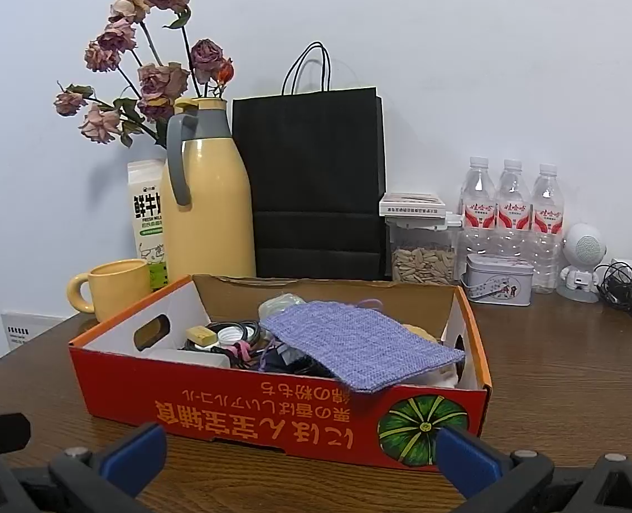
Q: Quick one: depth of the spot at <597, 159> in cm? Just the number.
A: 63.0
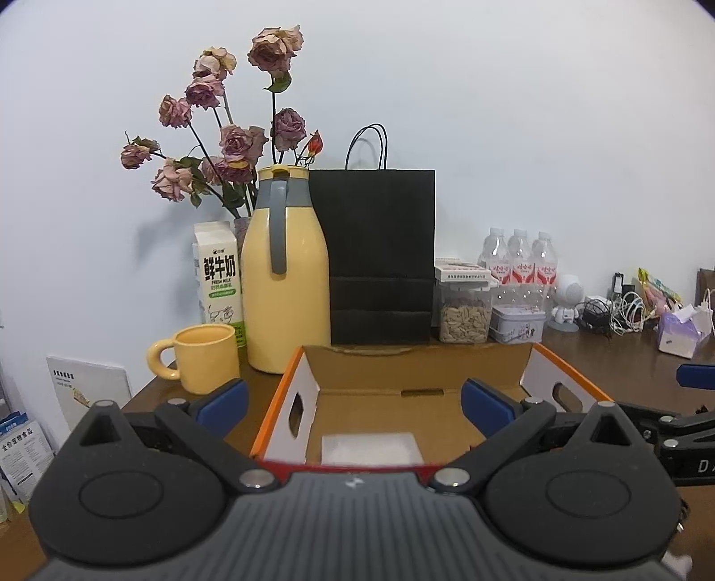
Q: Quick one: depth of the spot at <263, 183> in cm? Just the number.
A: 46.4
